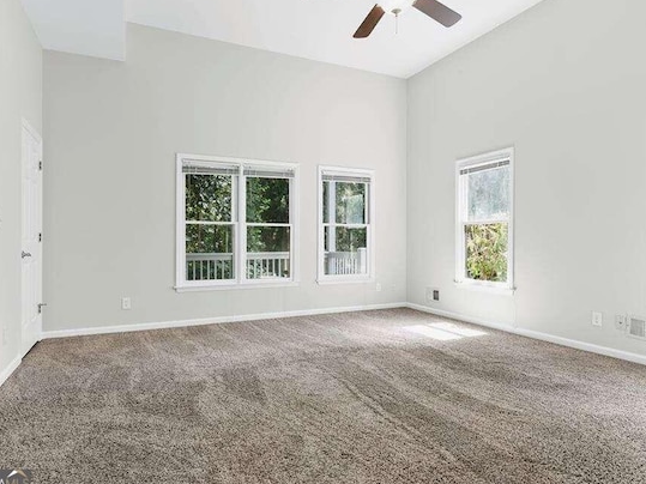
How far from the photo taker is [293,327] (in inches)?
203

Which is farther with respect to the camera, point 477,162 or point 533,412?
point 477,162

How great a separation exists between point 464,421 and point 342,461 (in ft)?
2.77

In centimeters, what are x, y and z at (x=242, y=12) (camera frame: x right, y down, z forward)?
(-86, -248, 482)

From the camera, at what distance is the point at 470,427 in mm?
2448

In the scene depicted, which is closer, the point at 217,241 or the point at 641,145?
the point at 641,145

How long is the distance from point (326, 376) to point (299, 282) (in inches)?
104

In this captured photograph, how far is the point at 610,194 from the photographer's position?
3.89 m

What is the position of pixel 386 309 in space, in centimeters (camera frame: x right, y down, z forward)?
(92, 97, 638)

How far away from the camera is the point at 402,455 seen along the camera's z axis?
84.0 inches

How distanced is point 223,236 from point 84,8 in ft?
8.88

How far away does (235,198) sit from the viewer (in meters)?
5.66

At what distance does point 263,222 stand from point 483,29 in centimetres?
353

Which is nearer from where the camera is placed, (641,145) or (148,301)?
(641,145)

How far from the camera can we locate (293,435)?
2.37 m

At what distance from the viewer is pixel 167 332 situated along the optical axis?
195 inches

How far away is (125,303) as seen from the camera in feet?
16.6

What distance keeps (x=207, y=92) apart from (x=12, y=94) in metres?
2.26

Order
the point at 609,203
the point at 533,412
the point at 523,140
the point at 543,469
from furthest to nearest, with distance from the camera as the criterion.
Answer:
the point at 523,140
the point at 609,203
the point at 533,412
the point at 543,469

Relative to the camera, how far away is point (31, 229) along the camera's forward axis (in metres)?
4.28

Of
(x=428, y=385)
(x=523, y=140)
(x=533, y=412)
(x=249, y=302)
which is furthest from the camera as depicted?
(x=249, y=302)

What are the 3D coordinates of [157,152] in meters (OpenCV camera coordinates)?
(-1.90, -1.03, 5.19)

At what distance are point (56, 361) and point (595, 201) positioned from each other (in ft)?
16.3
